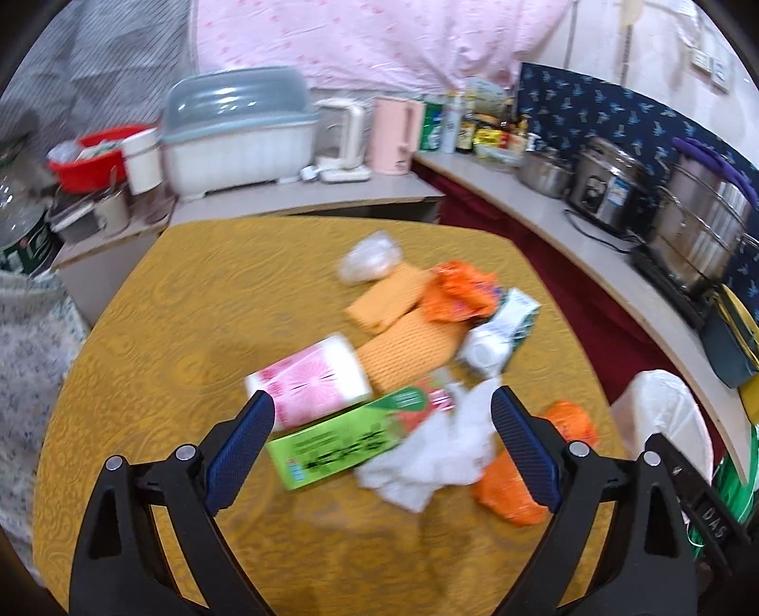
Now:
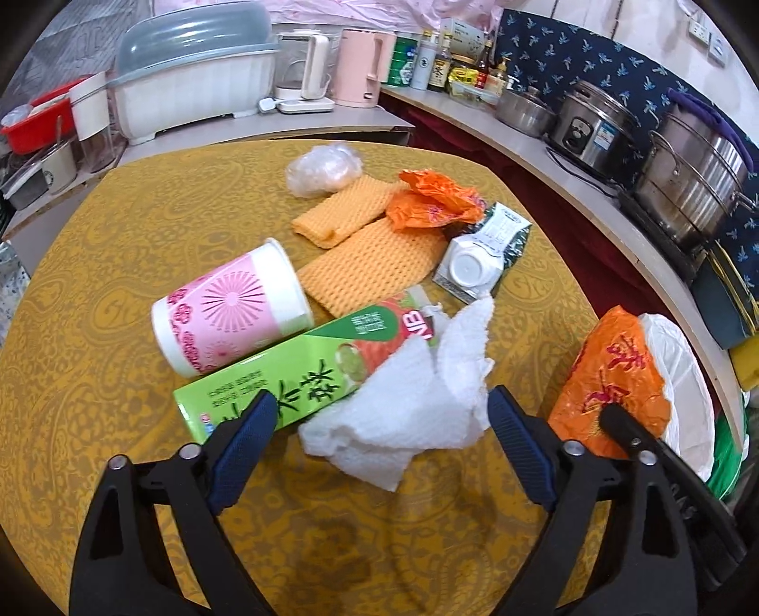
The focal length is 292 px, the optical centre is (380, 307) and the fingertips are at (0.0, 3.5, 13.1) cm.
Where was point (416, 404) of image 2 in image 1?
[440, 452]
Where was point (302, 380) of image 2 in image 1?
[361, 438]
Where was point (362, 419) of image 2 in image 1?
[402, 464]
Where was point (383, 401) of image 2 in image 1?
[416, 450]
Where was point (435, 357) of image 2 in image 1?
[453, 423]
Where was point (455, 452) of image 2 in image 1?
[469, 487]
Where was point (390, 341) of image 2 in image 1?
[422, 412]
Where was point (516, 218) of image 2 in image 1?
[527, 302]
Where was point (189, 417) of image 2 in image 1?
[278, 461]
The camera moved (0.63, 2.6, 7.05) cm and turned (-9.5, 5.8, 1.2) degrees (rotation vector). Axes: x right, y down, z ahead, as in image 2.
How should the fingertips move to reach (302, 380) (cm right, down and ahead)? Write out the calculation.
Same point in image 1: (361, 438)
Lens distortion: too large to triangulate
Depth by eye ≈ 13.8 cm
Right of the camera ≈ -3.9 cm
Down from the camera ≈ 3.7 cm
From the fingertips = (right, down, depth) - fingertips = (-3.9, 3.7, 13.8) - (0.0, 3.5, 13.1) = (-3.9, 0.2, 0.7) cm
Between the fingers? maybe
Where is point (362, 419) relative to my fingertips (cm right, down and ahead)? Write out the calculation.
Same point in image 1: (402, 464)
Lens distortion: too large to triangulate
Depth by eye ≈ 12.3 cm
Right of the camera ≈ -0.8 cm
Down from the camera ≈ 5.0 cm
From the fingertips = (right, down, depth) - fingertips = (-0.8, 5.0, 12.3) - (0.0, 3.5, 13.1) = (-0.8, 1.5, -0.8) cm
Between the fingers? maybe
